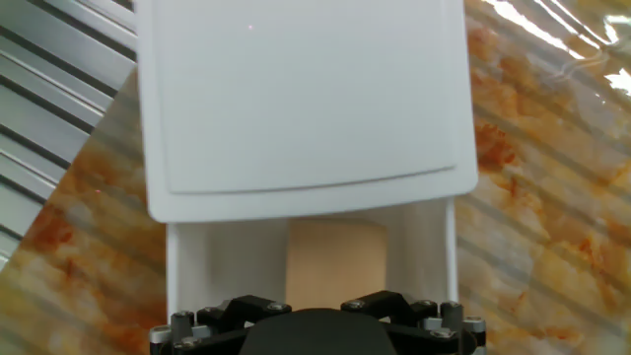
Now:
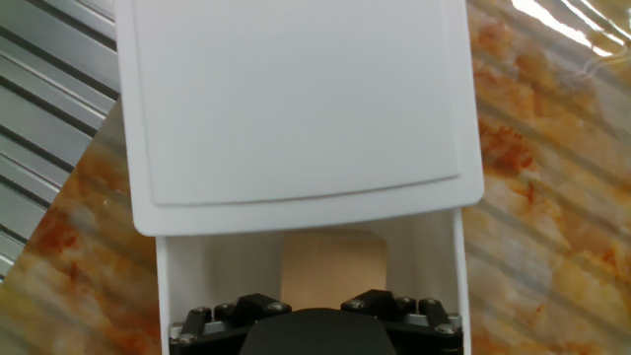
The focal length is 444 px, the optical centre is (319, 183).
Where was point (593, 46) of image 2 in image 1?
[569, 50]
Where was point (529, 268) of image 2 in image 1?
[512, 258]
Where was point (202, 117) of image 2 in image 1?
[217, 113]
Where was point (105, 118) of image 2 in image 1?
[102, 116]
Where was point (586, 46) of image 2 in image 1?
[563, 50]
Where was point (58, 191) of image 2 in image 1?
[54, 188]
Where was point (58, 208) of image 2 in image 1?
[54, 204]
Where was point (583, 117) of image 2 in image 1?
[561, 116]
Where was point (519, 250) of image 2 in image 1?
[502, 242]
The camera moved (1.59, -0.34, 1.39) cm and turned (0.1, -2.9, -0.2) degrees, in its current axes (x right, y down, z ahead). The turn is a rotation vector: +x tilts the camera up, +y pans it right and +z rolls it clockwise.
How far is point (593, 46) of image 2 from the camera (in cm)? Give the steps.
In image 1: (569, 50)
Lens distortion: small
With the camera's turn undone = (569, 50) rotated by (-0.1, 2.9, 0.2) degrees = (600, 48)
Parallax in x = 600 − 593 = 7 px, too small to triangulate
Depth ≈ 41.7 cm
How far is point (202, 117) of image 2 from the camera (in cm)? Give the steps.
In image 1: (217, 113)
Lens distortion: small
With the camera's turn undone = (217, 113) rotated by (-0.1, 2.9, 0.2) degrees = (241, 114)
Parallax in x = 241 − 202 = 39 px
Pixels from centre = 241 − 319 = -78 px
Depth = (focal length × move right − pixels from centre × move ahead) ÷ parallax = (444 × 1.59 − (-78) × 1.39) ÷ 39 = (705.96 − (-108.42)) ÷ 39 = 814.38 ÷ 39 = 20.9 cm
